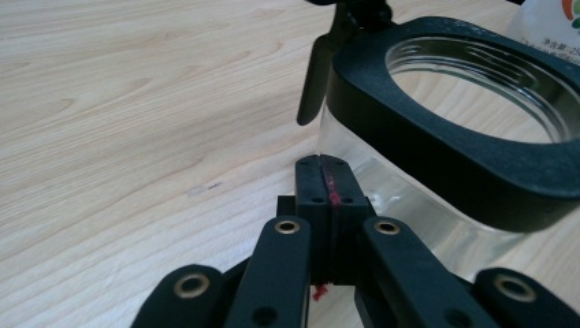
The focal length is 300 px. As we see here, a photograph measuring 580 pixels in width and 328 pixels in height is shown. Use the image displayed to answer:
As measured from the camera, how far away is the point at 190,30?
272mm

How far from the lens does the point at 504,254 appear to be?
0.140 metres

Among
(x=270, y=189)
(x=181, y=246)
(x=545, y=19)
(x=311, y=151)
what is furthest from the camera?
(x=545, y=19)

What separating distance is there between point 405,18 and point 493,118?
0.572 feet

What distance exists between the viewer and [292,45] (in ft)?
0.873

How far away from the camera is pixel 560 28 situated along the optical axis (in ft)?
0.777

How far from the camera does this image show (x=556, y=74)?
9.5 centimetres

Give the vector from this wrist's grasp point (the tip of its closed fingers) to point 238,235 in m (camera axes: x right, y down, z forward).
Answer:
(-0.034, 0.026, 0.024)

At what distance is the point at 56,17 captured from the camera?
0.885 feet

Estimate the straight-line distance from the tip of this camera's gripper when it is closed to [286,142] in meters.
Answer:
0.072

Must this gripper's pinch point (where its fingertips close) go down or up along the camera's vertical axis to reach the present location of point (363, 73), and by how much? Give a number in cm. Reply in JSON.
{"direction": "up", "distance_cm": 3.3}

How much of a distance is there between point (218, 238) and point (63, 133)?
12.0 cm

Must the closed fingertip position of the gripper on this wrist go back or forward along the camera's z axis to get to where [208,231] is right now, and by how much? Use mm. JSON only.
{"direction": "forward", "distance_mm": 25}

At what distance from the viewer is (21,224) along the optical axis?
13.4 centimetres

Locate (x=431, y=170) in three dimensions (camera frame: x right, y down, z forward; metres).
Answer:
(0.034, 0.001, 0.071)

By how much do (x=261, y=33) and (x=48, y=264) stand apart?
0.238 m

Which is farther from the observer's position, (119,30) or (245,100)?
(119,30)

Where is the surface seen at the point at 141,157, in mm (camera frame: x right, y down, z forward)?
(-83, -4, 165)

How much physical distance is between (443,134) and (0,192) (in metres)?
0.194

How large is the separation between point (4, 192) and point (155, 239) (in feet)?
0.269

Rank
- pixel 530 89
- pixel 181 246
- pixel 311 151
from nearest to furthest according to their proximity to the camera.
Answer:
pixel 530 89
pixel 181 246
pixel 311 151

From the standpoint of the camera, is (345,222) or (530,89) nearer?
(345,222)

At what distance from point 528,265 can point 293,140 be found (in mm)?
134

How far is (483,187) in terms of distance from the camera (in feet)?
0.211

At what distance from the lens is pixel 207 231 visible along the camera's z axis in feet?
0.454

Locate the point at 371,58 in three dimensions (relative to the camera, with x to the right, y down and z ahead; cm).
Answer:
(2.5, -3.2, 9.0)

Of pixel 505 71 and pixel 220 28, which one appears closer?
pixel 505 71
